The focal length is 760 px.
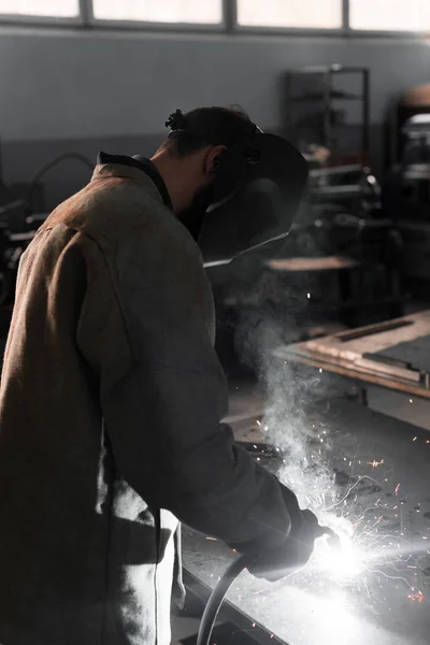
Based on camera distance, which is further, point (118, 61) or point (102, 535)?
point (118, 61)

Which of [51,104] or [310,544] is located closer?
[310,544]

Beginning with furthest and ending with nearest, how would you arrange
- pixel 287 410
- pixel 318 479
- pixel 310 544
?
1. pixel 287 410
2. pixel 318 479
3. pixel 310 544

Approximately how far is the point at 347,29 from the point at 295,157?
680cm

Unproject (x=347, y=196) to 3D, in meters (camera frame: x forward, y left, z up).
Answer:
(5.96, -1.05, 0.99)

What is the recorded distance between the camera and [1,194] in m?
5.33

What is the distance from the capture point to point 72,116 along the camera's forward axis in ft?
19.3

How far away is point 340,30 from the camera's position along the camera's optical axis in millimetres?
7422

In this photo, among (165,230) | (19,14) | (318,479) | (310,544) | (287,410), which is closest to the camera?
(165,230)

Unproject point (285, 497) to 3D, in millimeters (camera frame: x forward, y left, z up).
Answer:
(1188, -111, -274)

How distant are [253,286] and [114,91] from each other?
2468 mm

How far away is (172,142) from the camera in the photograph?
1.19 m

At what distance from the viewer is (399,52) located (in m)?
7.83

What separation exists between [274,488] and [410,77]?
768 cm

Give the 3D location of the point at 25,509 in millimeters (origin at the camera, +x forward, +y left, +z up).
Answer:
(1111, 279, -274)

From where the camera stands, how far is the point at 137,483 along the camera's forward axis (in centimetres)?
103

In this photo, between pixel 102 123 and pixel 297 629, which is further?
pixel 102 123

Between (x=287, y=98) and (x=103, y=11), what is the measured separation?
6.18ft

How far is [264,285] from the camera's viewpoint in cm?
461

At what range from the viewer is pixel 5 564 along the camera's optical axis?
1143 millimetres

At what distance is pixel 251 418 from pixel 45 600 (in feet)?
4.08

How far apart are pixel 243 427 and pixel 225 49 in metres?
5.17

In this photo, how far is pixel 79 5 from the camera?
5902 millimetres
